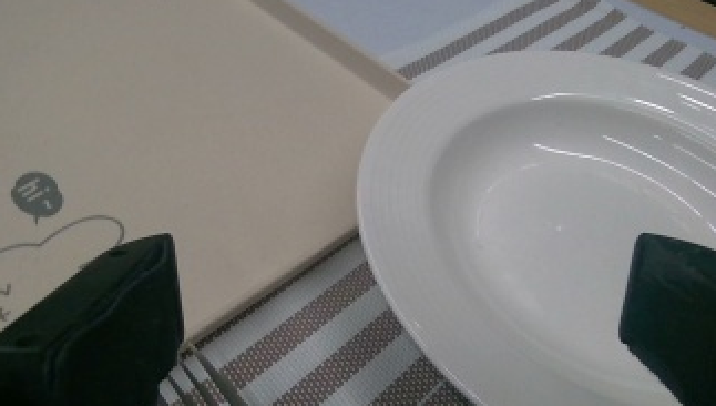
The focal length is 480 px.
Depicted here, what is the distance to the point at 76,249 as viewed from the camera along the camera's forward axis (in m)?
0.200

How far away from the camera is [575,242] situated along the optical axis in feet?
0.696

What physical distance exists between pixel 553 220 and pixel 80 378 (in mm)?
202

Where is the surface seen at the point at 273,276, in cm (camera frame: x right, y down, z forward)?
(-3.3, 2.9, 18.6)

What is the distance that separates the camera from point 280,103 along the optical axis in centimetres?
26.8

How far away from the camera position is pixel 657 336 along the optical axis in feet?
0.272

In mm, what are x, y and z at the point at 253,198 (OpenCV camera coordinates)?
(-48, -2, 222)

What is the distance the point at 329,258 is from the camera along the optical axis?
20.7 cm

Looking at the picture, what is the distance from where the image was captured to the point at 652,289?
84 millimetres

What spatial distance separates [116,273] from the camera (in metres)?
0.074

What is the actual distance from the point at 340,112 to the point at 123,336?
20.8 centimetres

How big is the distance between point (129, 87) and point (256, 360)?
0.180m

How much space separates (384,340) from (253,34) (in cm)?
21.8

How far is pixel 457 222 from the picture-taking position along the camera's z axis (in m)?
0.207

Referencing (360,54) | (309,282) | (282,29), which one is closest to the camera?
(309,282)

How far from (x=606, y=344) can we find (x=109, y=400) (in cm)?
17.7

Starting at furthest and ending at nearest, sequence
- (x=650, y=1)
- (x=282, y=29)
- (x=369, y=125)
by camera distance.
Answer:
1. (x=650, y=1)
2. (x=282, y=29)
3. (x=369, y=125)

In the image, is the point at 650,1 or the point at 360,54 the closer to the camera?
the point at 360,54

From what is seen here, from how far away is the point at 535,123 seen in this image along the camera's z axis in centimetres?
24.1

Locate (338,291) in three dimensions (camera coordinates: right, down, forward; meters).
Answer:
(-0.008, 0.036, 0.196)

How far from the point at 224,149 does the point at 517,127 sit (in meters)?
0.146

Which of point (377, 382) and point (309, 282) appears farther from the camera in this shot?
point (309, 282)

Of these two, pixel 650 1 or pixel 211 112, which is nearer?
pixel 211 112
